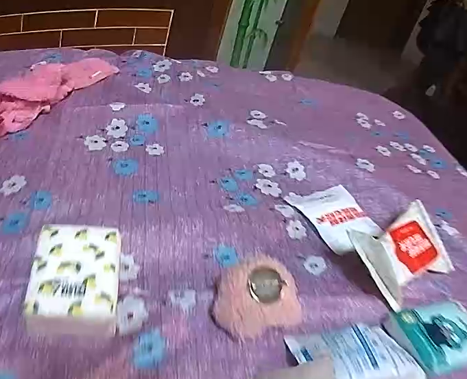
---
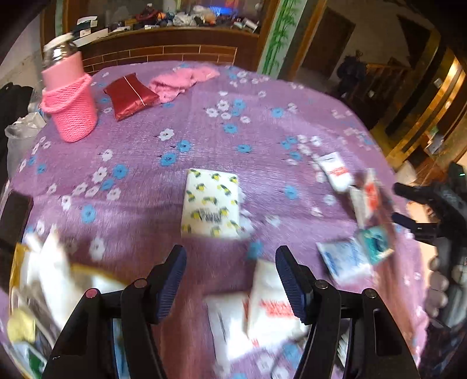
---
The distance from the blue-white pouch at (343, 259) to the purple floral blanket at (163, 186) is 8.9 inches.
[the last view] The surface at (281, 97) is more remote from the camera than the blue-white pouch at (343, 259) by 7.9 inches.
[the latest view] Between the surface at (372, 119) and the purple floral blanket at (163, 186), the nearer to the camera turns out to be the purple floral blanket at (163, 186).
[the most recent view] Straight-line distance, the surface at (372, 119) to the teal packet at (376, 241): 99.3 inches.
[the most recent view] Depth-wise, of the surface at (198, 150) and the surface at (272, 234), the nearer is the surface at (272, 234).
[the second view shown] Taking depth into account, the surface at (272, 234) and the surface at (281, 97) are 14.0 inches apart.
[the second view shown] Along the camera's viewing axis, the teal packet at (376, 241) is 7.9 inches out.
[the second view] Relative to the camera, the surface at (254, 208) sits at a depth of 8.1 inches.
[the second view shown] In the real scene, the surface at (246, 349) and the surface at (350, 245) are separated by 6.7 inches, point to point.
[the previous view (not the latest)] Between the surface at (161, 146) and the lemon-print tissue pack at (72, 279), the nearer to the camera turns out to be the lemon-print tissue pack at (72, 279).
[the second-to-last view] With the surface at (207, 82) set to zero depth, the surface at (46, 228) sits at -11.9 inches.
